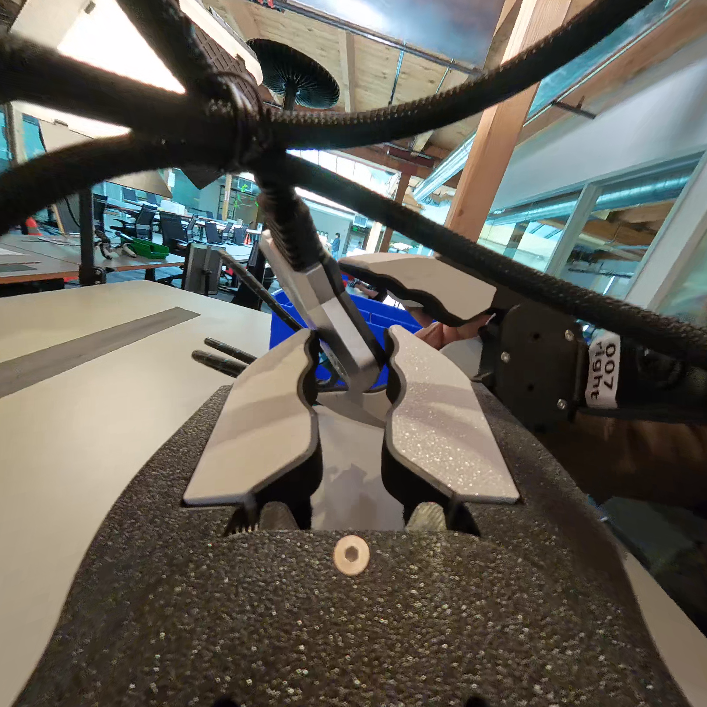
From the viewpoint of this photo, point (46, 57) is 4.6 centimetres away.
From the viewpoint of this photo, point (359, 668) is 3.9 centimetres away.
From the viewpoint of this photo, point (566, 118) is 311.2 centimetres away.
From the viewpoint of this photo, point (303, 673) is 3.8 centimetres away.
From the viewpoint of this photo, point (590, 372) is 16.3 centimetres away.
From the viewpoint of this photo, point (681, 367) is 10.1 centimetres away.
